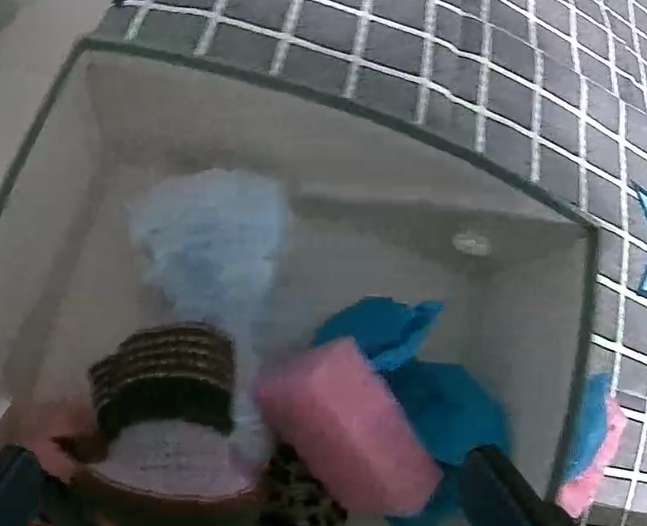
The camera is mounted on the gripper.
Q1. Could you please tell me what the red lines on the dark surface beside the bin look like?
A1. The lines on that surface are actually white, and they form a grid.

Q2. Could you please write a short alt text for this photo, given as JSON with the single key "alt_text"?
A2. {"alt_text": "View from above into an open, pale bin with a dark rim, holding several soft-looking items, beside a surface with a grid of white lines."}

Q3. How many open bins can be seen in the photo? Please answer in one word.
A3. One

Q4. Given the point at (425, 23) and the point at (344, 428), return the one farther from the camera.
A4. The point at (425, 23).

